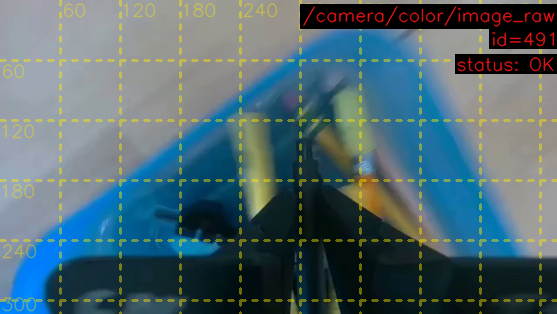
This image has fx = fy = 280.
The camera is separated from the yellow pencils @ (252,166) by 11.7 cm.
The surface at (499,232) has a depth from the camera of 15.3 cm.
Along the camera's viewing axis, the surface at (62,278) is 3.4 cm out.
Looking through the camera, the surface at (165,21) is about 10.5 cm away.
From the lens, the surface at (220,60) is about 11.1 cm away.
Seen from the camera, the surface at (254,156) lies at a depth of 11.7 cm.
